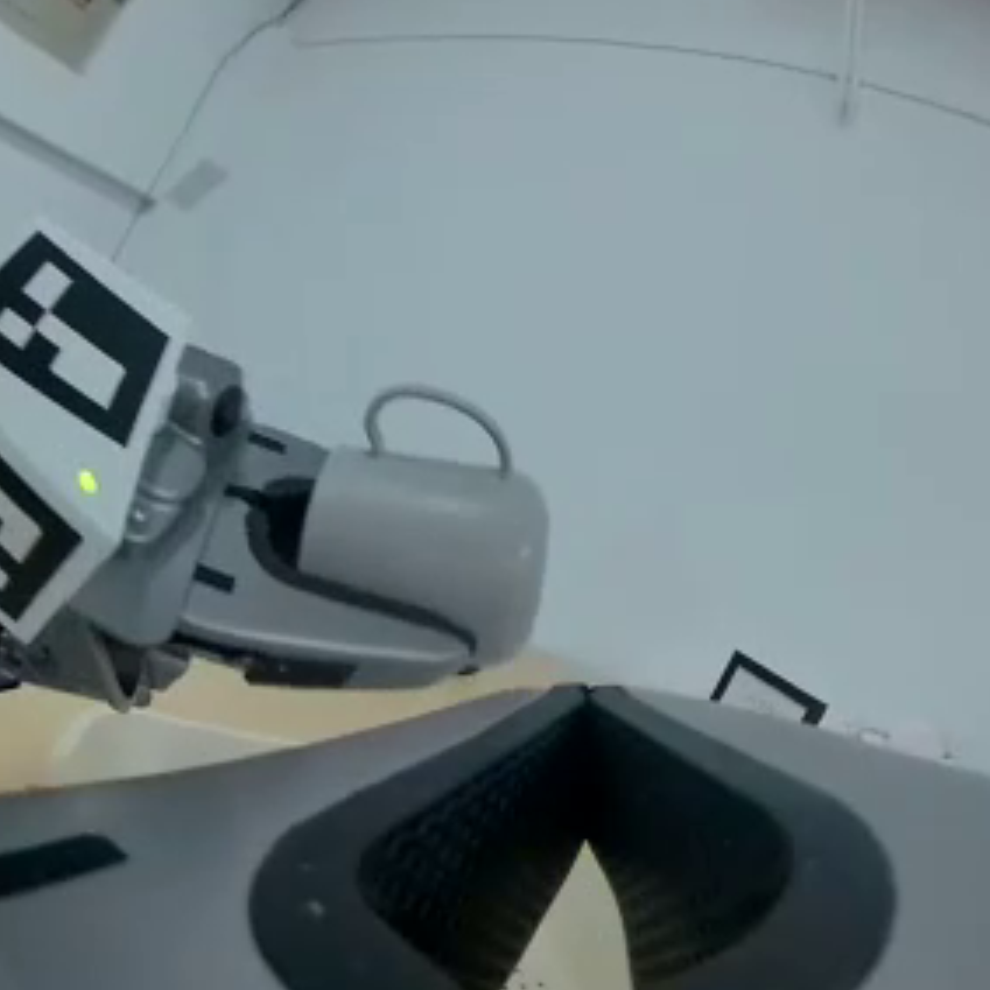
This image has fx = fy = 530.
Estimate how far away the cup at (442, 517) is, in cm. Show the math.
True size ≈ 9.5 cm
Opposite edges: (327, 462), (545, 566)
Apparent size = √((545 - 327)² + (566 - 462)²) = 242 px
Depth = focal length · true size / apparent size = 530 · 9.5 / 242 = 20.8 cm
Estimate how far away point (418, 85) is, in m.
1.272
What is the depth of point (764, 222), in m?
1.036
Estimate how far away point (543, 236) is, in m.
1.137
